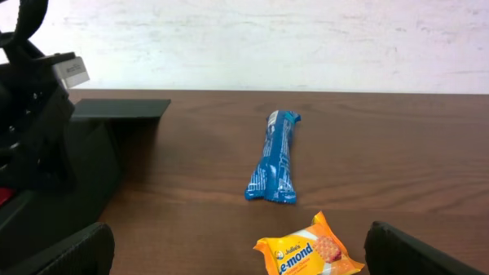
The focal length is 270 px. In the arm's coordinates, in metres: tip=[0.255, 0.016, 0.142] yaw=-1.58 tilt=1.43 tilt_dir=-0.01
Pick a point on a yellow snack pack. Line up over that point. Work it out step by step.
Yellow snack pack: pixel (309, 261)
Going straight down, the gripper lands: below the picture
Offset right in the picture ≈ 0.059 m
Offset up in the picture ≈ 0.080 m
Picture right, in the arm's axes = (cos(yaw), sin(yaw)) = (cos(-1.58), sin(-1.58)) = (-0.009, -1.000)
Picture up, in the arm's axes = (-sin(yaw), cos(yaw)) = (1.000, -0.009)
Move = offset right × picture right + offset up × picture up = 0.059 × (-0.009, -1.000) + 0.080 × (1.000, -0.009) = (0.079, -0.060) m
Target = tip + move = (0.255, 0.016) + (0.079, -0.060) = (0.334, -0.044) m
Distance to move = √(0.079² + (-0.060)²) = 0.099 m
Lined up to begin with (within 0.02 m)? 0.099 ≥ 0.02, so no
